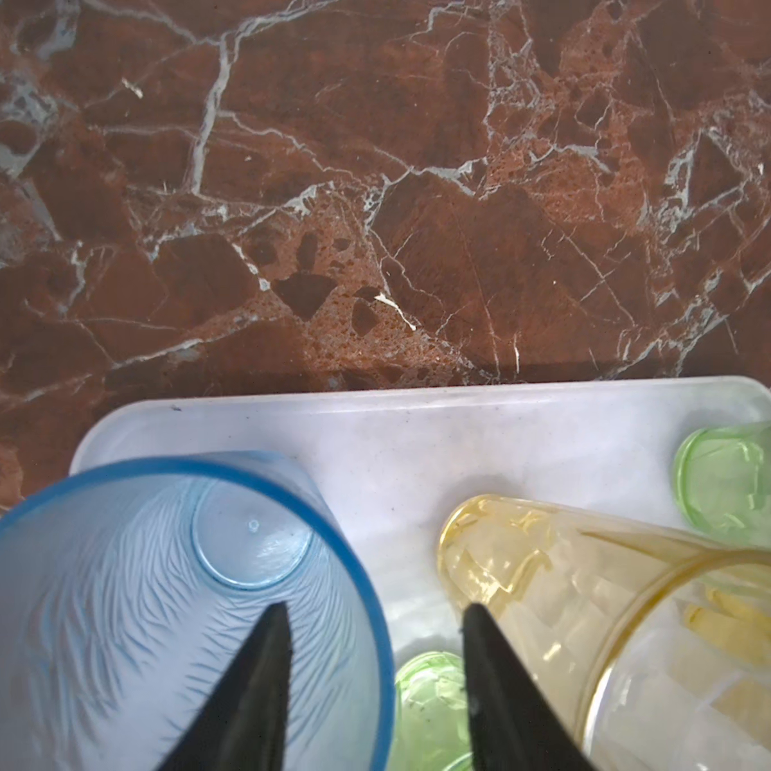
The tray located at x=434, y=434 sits 13.9 centimeters from the gripper's fingertips.
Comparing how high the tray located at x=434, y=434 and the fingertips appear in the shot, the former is higher.
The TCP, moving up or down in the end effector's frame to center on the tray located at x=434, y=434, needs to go 3.8 centimeters down.
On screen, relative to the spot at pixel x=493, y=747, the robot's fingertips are higher.
